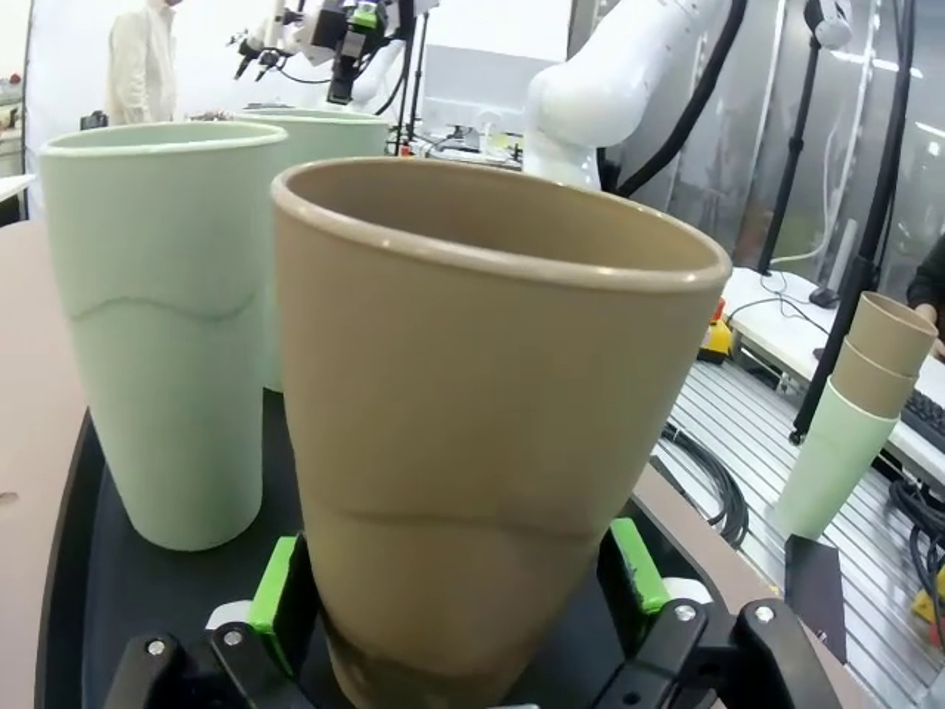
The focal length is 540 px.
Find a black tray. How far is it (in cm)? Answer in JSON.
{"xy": [115, 590], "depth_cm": 16.5}
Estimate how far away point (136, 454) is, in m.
0.162
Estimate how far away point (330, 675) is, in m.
0.157
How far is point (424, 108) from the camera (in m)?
2.198
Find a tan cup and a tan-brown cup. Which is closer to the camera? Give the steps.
Tan cup: at (867, 384), depth ~ 37.4 cm
Tan-brown cup: at (493, 328), depth ~ 6.0 cm
Compare the depths: 6.0 < 37.4
Answer: tan-brown cup
